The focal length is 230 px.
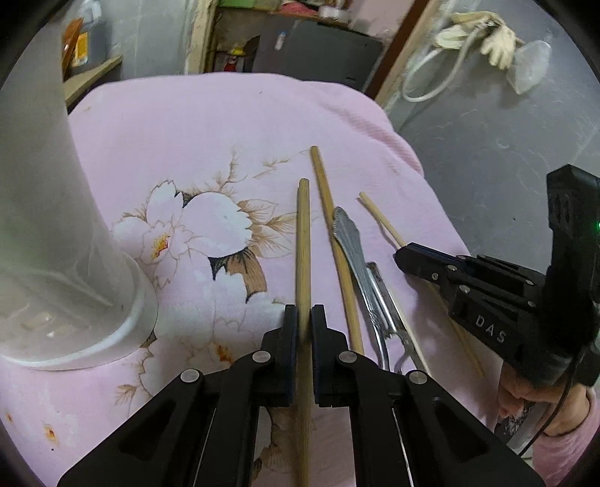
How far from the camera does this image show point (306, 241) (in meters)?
0.149

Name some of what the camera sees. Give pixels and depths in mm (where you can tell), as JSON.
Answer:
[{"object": "pink flowered cloth", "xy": [225, 131], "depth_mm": 183}, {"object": "thick wooden chopstick", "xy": [303, 240], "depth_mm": 149}, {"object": "grey floor", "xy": [488, 131]}, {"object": "tall white utensil holder", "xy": [56, 244]}, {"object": "metal peeler", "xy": [383, 289], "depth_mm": 146}, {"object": "metal fork", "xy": [353, 251], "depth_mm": 153}]

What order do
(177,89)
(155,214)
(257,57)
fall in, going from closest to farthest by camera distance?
(155,214), (177,89), (257,57)

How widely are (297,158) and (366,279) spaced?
0.120m

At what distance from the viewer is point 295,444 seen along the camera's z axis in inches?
3.50

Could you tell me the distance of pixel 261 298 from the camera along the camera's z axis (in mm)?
126

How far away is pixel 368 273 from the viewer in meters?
0.148

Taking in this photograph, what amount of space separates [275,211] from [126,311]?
11.4 cm

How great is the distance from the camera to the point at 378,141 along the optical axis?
25.2cm

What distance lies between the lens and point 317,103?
256 millimetres

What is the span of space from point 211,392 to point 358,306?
0.335ft

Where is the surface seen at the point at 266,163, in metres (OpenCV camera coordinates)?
(-0.029, -0.074, 0.178)

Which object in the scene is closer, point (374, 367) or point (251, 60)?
point (374, 367)

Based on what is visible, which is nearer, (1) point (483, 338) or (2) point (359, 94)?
(1) point (483, 338)

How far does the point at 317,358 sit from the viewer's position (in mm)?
80

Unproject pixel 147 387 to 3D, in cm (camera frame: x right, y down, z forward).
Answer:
(-7.5, 6.6, 8.0)

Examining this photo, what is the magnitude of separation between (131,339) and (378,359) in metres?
0.137

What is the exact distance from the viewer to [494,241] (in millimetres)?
526
